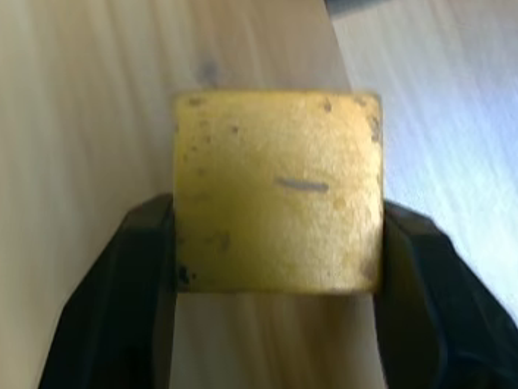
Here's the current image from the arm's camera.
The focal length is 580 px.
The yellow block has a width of 3.9 centimeters.
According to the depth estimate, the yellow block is 10.9 centimeters from the camera.
